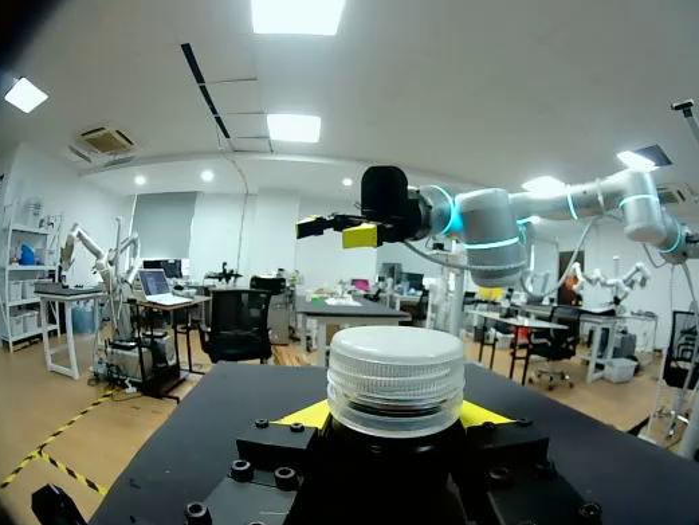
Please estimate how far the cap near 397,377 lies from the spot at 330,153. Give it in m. 3.07m
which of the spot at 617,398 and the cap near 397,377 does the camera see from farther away The spot at 617,398
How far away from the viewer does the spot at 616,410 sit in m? 1.41m
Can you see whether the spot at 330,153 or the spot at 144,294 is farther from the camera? The spot at 330,153
